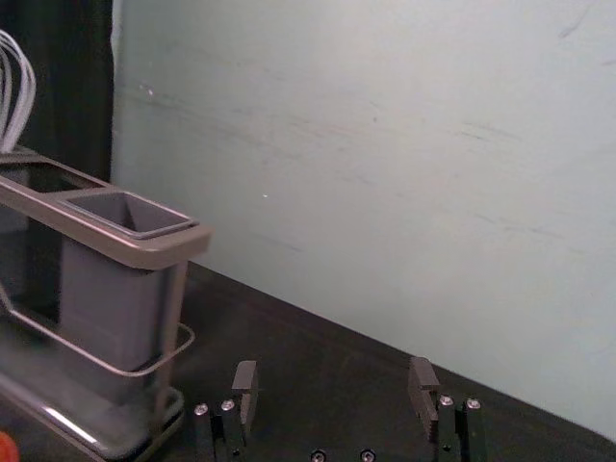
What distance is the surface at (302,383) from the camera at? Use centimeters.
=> 36.4
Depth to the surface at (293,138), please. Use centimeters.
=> 75.6
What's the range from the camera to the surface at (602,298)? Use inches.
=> 25.2
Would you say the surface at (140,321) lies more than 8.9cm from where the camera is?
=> Yes.
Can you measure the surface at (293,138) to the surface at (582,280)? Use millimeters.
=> 579
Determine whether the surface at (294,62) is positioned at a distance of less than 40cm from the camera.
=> No.
